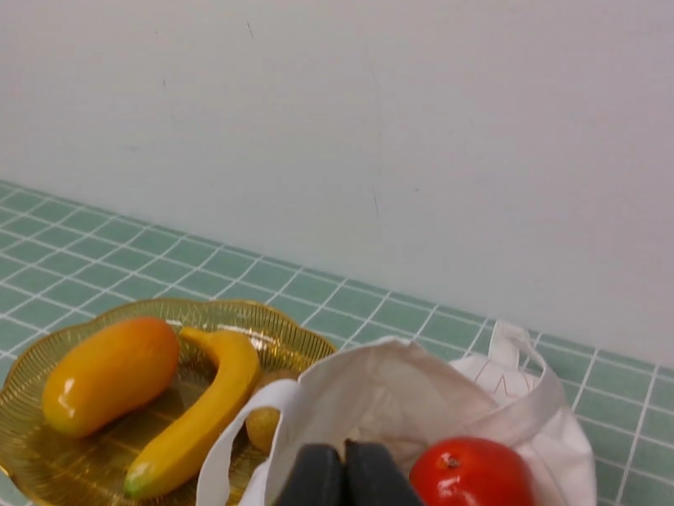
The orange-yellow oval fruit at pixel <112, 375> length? Around 4.2 inches
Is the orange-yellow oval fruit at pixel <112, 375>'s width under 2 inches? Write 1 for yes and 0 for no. 0
